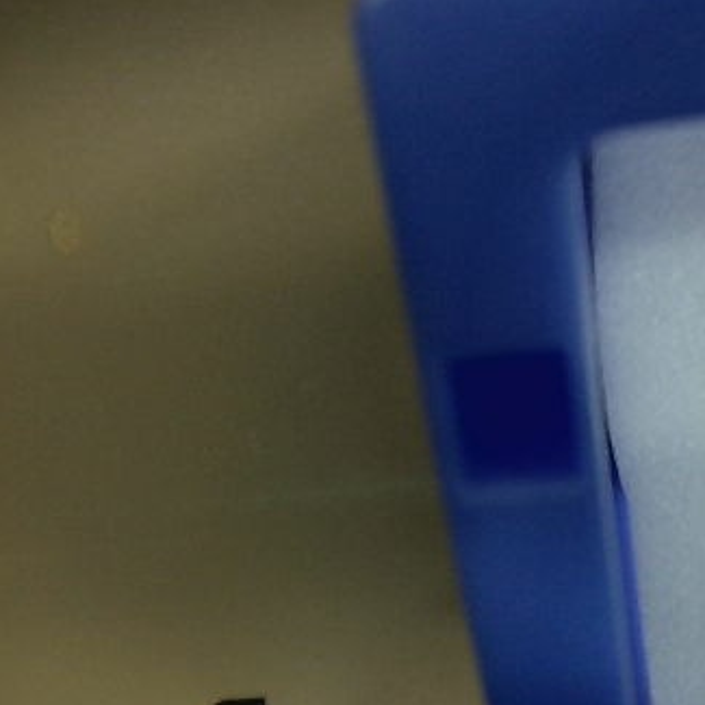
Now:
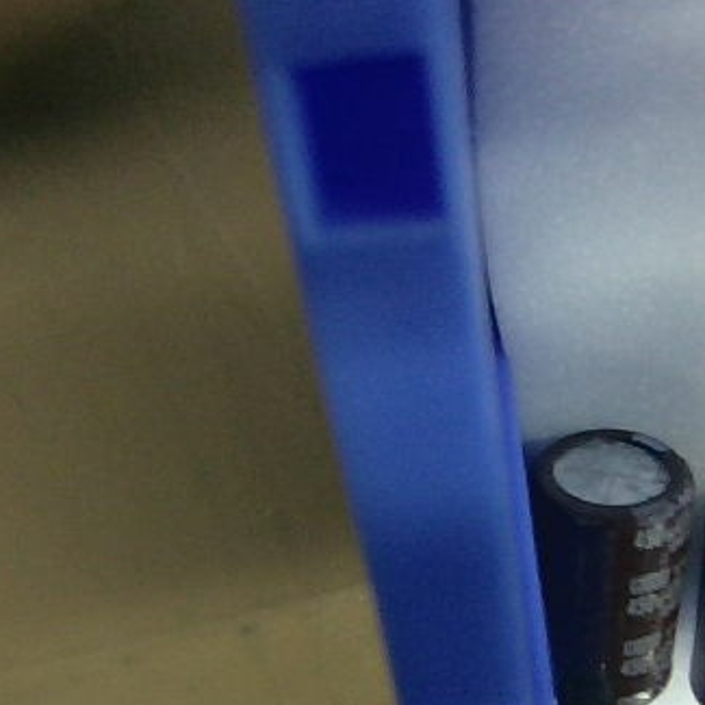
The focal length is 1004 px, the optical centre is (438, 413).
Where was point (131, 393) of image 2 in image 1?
out of view
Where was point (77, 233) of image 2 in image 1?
out of view
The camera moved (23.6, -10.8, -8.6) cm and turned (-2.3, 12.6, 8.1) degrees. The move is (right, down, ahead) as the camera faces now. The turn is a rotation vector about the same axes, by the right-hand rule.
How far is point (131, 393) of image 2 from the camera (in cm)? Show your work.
Same point in image 1: out of view, so can't triangulate
Depth ≈ 28.0 cm
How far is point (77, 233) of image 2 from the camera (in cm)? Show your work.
Same point in image 1: out of view, so can't triangulate
Depth ≈ 25.5 cm
